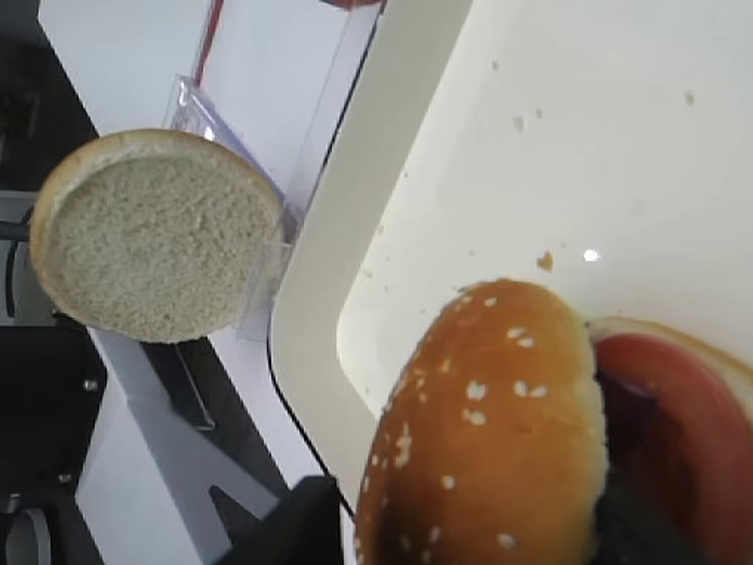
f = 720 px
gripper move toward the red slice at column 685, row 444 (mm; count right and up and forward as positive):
[44, 1, 27]
